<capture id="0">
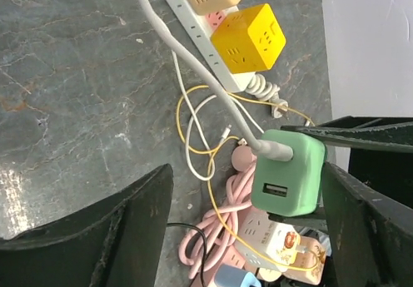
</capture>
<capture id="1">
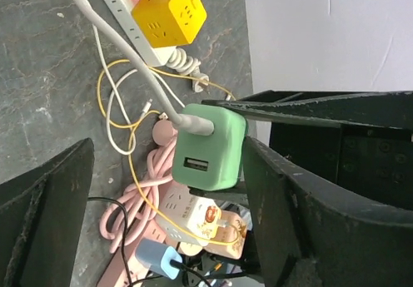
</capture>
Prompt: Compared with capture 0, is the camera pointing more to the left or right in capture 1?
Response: right

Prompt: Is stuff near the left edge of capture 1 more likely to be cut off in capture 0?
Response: no

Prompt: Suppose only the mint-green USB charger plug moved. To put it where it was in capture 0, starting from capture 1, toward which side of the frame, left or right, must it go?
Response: right

